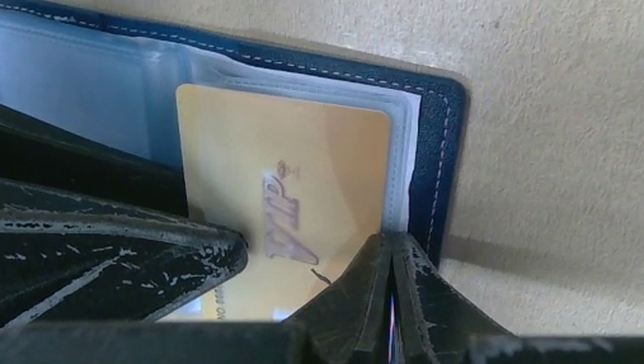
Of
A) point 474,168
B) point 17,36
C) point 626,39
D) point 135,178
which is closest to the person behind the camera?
point 626,39

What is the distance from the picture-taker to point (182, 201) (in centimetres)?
16.6

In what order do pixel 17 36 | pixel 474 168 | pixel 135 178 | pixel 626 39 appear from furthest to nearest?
pixel 17 36 → pixel 135 178 → pixel 474 168 → pixel 626 39

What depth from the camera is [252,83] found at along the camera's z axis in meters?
0.146

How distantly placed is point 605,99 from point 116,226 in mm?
110

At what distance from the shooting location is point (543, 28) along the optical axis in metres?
0.110

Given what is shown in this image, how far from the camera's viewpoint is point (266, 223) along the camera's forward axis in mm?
161

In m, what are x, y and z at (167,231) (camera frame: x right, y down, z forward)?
(-0.036, 0.012, 0.138)

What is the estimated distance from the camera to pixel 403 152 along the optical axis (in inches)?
5.36

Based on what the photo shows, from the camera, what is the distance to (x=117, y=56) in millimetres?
162

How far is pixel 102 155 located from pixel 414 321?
100 mm

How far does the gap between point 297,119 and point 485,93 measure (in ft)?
0.158

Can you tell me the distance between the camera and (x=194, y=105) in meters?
0.153

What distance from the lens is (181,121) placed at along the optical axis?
156 millimetres

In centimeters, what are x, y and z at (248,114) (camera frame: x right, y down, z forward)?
(-1.9, -1.8, 14.8)

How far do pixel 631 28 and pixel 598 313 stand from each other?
2.97 inches

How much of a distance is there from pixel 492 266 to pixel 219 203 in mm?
78

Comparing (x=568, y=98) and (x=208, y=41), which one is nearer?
(x=568, y=98)

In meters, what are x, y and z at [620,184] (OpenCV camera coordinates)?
(0.068, 0.001, 0.119)

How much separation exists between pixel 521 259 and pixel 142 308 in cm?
9.7

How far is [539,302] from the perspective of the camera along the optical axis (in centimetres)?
14.5

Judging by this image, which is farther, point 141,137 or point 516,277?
point 141,137

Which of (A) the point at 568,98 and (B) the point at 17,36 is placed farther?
(B) the point at 17,36
